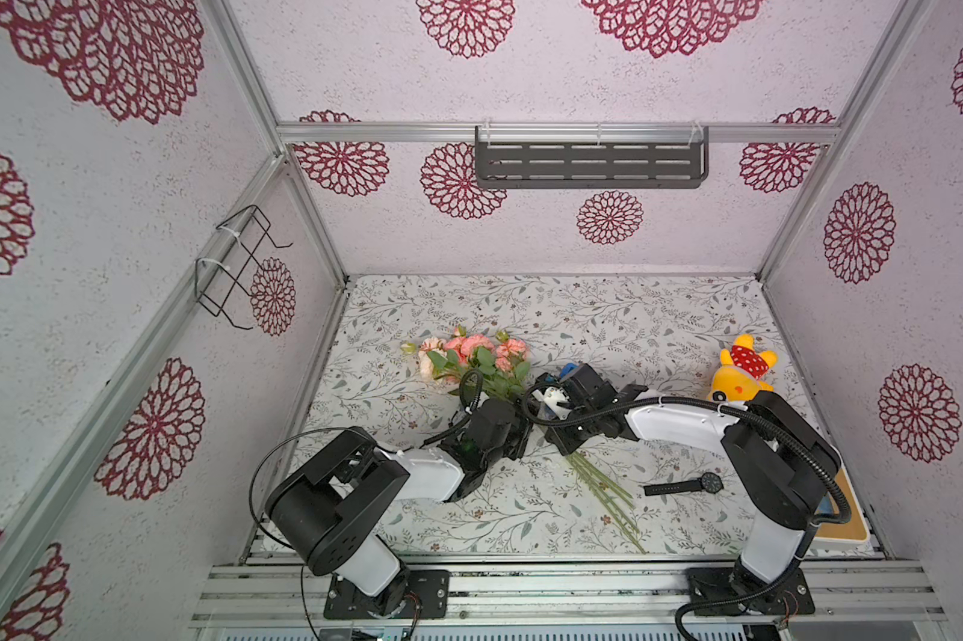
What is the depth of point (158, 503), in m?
0.68
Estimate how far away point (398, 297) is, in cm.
118.9
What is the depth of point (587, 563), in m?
0.79
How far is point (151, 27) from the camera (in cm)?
65.9
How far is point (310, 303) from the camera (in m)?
1.15
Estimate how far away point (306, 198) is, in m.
1.05
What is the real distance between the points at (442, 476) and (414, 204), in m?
0.72
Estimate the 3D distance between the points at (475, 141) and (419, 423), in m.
0.60
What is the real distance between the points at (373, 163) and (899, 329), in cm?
112.3
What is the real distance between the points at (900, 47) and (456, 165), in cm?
87.8
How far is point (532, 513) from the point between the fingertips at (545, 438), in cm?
14.3
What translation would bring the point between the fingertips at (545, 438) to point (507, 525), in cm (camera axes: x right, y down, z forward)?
-7.4, 14.2, -7.7
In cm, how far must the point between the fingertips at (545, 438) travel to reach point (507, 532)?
18.9
